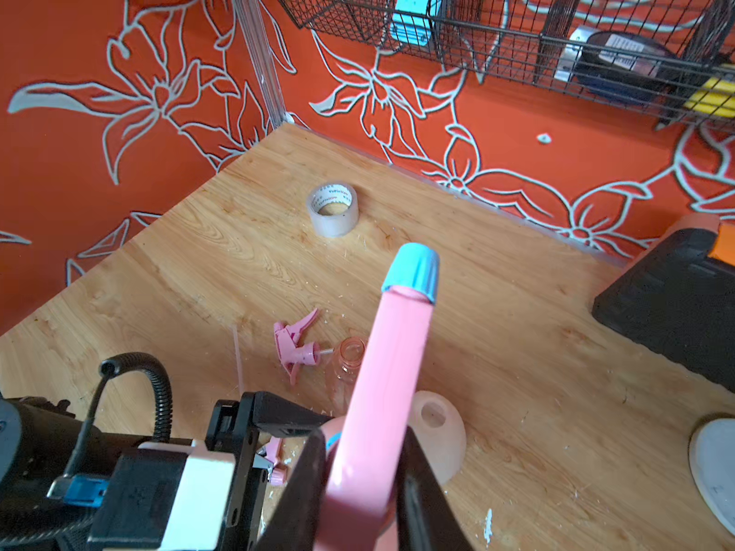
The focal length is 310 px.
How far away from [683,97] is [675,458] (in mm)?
364

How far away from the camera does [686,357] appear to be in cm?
39.3

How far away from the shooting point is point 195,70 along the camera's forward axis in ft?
2.025

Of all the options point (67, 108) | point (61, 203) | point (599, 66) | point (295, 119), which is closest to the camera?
point (599, 66)

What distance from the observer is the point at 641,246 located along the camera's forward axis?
19.59 inches

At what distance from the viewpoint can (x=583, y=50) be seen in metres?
0.290

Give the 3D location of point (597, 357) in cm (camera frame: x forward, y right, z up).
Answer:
(43.2, 31.5, -10.5)

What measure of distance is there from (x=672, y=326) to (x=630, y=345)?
0.078 m

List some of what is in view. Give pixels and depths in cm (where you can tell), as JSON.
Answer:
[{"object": "pink-and-blue spray nozzle", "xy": [391, 352], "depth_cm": 8.1}, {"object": "cream-white bottle", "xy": [436, 430], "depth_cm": 26.7}, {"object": "all-pink nozzle", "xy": [291, 347], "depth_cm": 44.8}, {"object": "orange bottle", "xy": [350, 355]}]

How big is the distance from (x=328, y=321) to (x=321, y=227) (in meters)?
0.169

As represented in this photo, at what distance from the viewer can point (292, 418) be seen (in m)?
0.241

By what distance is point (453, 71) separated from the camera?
1.623 feet

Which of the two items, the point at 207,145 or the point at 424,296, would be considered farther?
the point at 207,145

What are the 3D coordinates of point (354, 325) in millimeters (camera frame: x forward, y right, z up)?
(477, -21, -71)

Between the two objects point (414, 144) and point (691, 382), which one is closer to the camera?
point (691, 382)

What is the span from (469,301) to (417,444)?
42.7 cm

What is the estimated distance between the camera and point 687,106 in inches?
10.40

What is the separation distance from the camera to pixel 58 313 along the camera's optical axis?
0.519 m
